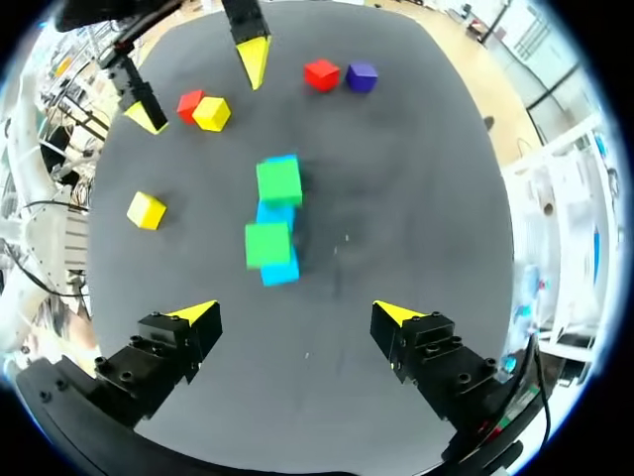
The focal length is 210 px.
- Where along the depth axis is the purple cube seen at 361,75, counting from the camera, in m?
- About 0.198 m from the camera.
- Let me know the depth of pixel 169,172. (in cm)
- It's roughly 21.2 cm from the lens.
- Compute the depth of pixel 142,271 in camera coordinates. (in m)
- Depth: 0.196 m.
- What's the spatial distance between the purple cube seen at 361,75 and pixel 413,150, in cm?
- roughly 11.3 cm
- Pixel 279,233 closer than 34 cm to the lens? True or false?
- True.
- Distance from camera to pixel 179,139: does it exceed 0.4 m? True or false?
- False.
